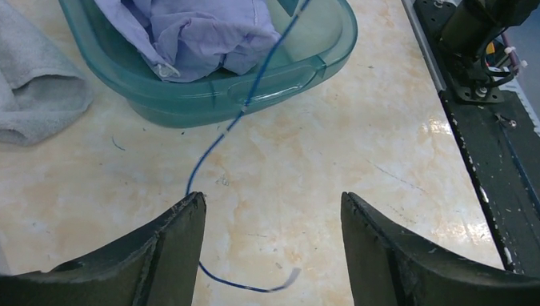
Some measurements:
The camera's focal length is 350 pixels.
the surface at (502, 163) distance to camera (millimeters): 391
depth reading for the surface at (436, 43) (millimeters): 470
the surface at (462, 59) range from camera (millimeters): 456
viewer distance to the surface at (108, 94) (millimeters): 334
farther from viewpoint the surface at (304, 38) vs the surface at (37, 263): surface at (304, 38)
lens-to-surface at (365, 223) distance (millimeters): 111
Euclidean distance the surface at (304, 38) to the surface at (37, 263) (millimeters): 327
